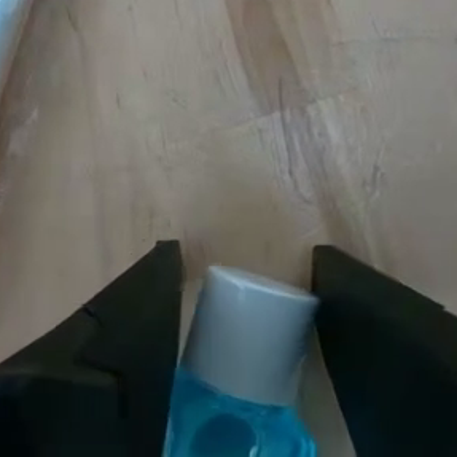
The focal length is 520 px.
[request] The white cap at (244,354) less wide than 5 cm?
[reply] Yes
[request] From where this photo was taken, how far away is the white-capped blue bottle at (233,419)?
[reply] Approx. 9 cm
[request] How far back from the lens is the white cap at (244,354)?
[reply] Approx. 9 cm
